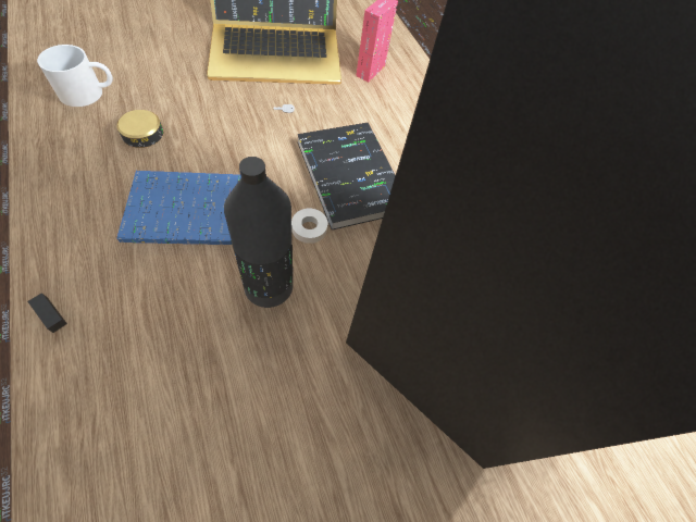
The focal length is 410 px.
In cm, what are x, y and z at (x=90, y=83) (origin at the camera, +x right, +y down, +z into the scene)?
(-56.1, -38.8, 90.4)

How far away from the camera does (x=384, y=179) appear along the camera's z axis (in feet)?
2.863

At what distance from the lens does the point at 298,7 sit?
110.3cm

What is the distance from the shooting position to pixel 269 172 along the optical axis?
34.77 inches

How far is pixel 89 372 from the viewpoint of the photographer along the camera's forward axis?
2.117 feet

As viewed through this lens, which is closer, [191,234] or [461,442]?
[461,442]

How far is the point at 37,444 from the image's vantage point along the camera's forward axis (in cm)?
59.0

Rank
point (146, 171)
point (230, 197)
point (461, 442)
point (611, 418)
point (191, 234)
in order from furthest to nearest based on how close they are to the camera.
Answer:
1. point (146, 171)
2. point (191, 234)
3. point (461, 442)
4. point (230, 197)
5. point (611, 418)

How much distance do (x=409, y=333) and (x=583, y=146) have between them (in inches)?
13.13

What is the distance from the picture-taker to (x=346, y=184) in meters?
0.856

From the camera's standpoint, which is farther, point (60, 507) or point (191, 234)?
point (191, 234)

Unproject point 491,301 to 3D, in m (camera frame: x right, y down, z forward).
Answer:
(0.125, 0.036, 0.364)

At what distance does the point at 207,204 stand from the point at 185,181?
0.250 ft

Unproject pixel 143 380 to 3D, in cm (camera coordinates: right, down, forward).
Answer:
(-32.0, 18.6, 64.8)

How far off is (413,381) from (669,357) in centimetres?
37.2

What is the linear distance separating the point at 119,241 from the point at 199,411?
0.354 m

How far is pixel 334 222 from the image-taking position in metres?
0.805

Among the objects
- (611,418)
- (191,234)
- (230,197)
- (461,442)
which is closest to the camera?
(611,418)

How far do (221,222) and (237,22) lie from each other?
0.650m

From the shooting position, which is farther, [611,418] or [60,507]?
[60,507]

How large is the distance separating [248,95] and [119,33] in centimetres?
39.9

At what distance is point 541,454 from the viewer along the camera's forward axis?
1.561 ft

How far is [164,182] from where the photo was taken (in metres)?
0.824
